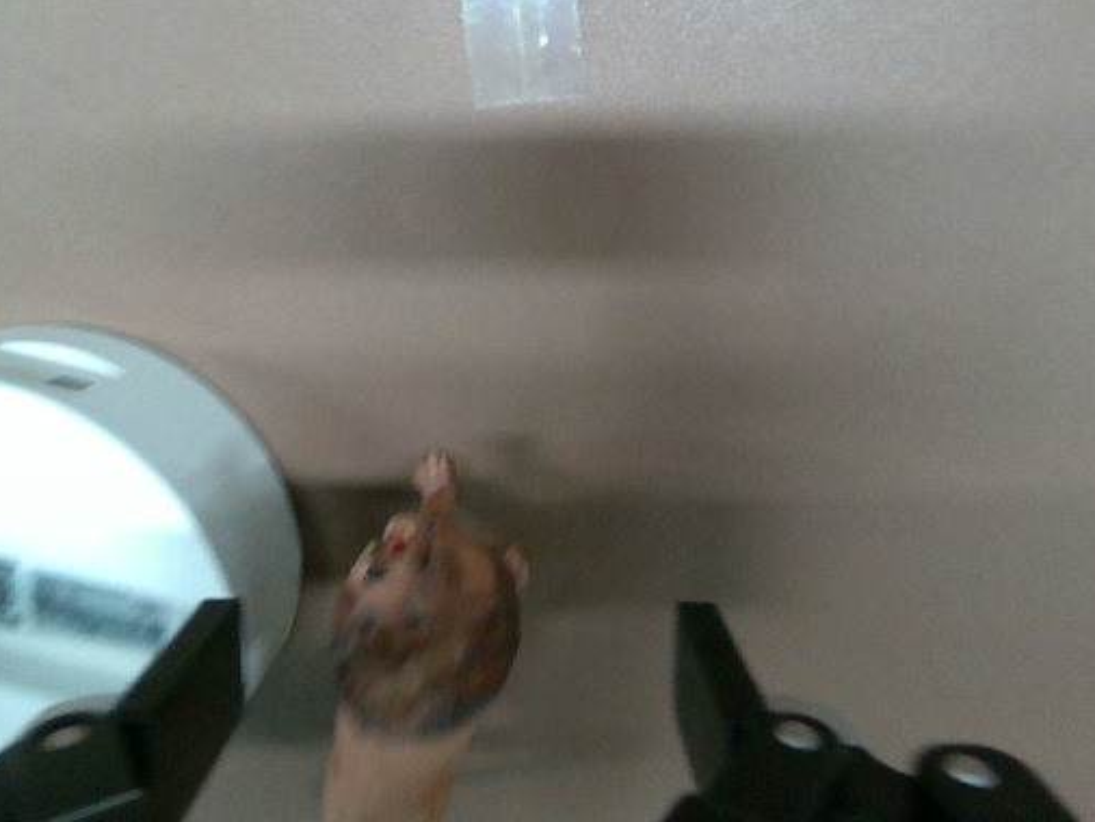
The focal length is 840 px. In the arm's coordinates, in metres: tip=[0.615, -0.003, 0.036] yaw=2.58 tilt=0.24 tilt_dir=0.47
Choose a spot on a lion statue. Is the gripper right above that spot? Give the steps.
Lion statue: pixel (429, 652)
Where the gripper would land: (460, 629)
Error right in the image ≈ -0.001 m
Error up in the image ≈ 0.009 m (as if seen from straight overhead; perspective puts the point's pixel below the landing spot)
Image right, in the arm's axes = (cos(yaw), sin(yaw)) = (cos(2.58), sin(2.58)) = (-0.846, 0.533)
Image up, in the arm's axes = (-sin(yaw), cos(yaw)) = (-0.533, -0.846)
Move = error right * image right + error up * image up = -0.001 * (-0.846, 0.533) + 0.009 * (-0.533, -0.846) = (-0.004, -0.008) m
Goal = tip + move = (0.615, -0.003) + (-0.004, -0.008) = (0.611, -0.011) m
Length of the move = sqrt((-0.004)^2 + (-0.008)^2) = 0.009 m
Lined up (within 0.02 m)? 0.009 < 0.02, so yes
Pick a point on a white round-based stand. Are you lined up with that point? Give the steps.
White round-based stand: pixel (42, 531)
Where the gripper would land: (460, 629)
Error right in the image ≈ -0.097 m
Error up in the image ≈ 0.008 m
Image right, in the arm's axes = (cos(yaw), sin(yaw)) = (cos(2.58), sin(2.58)) = (-0.846, 0.533)
Image up, in the arm's axes = (-sin(yaw), cos(yaw)) = (-0.533, -0.846)
Move = error right * image right + error up * image up = -0.097 * (-0.846, 0.533) + 0.008 * (-0.533, -0.846) = (0.078, -0.058) m
Goal = tip + move = (0.615, -0.003) + (0.078, -0.058) = (0.693, -0.061) m
Length of the move = sqrt(0.078^2 + (-0.058)^2) = 0.097 m
Lined up (within 0.02 m)? 0.097 >= 0.02, so no
